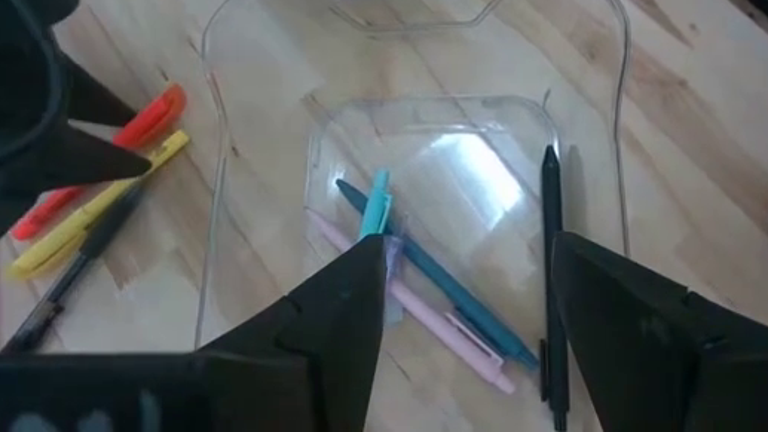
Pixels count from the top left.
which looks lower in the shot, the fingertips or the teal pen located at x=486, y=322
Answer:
The teal pen located at x=486, y=322 is lower in the shot.
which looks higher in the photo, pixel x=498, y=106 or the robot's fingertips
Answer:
Pixel x=498, y=106 is higher in the photo.
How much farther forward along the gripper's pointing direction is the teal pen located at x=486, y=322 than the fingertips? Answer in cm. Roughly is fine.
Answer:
Estimated 11 centimetres.
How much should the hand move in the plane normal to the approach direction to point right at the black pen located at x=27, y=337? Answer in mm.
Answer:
Aligning the claw with the black pen located at x=27, y=337 in the tool frame takes 244 millimetres left and 137 millimetres down.
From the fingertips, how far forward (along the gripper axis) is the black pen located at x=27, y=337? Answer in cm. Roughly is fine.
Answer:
Around 13 centimetres forward.
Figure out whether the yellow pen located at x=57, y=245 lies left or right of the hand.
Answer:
Easy: left.
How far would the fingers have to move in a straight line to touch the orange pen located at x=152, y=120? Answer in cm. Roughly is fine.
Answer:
Close to 27 centimetres.
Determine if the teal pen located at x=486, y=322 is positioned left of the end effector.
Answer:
no
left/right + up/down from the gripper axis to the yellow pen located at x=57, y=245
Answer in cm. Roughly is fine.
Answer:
Move the gripper 23 centimetres left and 9 centimetres down.
